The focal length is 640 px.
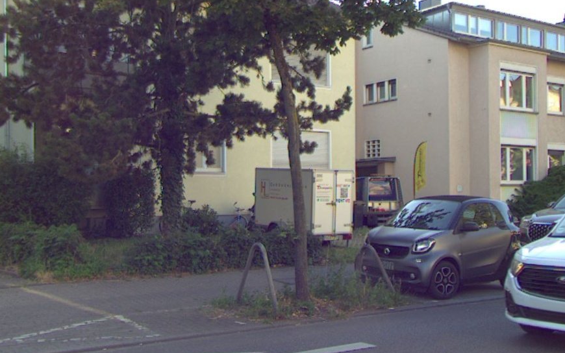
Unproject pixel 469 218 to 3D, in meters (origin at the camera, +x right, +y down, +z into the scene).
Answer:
(2.94, 0.64, 10.62)

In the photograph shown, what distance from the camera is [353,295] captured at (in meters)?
9.30

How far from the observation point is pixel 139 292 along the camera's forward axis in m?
9.41

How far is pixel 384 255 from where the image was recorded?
1057 centimetres

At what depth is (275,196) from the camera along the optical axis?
16.8 metres

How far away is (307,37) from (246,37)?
106 cm

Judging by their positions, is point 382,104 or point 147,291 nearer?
point 147,291

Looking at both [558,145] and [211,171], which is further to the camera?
[558,145]

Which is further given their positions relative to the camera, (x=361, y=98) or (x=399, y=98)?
(x=361, y=98)

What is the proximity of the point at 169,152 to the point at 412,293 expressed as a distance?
5.57 m

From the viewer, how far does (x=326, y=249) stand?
15167mm

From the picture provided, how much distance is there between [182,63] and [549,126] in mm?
26132

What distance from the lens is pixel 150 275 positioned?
36.3ft

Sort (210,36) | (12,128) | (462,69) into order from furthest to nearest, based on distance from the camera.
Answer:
(462,69)
(12,128)
(210,36)

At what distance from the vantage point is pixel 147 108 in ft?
43.6

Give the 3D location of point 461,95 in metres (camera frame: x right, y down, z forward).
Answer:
(7.57, -3.35, 28.66)

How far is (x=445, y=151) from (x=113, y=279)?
20.1 meters

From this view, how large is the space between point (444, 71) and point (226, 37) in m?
19.1

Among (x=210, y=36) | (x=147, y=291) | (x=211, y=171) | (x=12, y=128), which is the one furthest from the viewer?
(x=211, y=171)

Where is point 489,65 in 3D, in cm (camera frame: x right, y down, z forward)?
(861, -447, 2828)

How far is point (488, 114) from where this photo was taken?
1108 inches

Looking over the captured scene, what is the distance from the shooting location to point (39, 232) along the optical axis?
459 inches

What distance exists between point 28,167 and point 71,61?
2811mm
